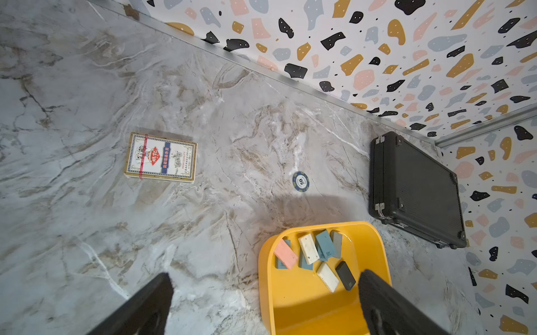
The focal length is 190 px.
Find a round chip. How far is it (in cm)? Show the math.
Location: (301, 182)
Edges: (300, 171), (300, 191)
Size in the image = 191 - 171 = 20 px
Actual size ≈ 4.0 cm
Depth = focal length · actual size / size in the image = 190 · 4.0 / 20 = 38.0 cm
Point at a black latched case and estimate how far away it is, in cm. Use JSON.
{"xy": [414, 201], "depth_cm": 43.4}
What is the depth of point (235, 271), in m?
0.294
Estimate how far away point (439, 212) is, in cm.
47.0
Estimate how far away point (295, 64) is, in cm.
44.1
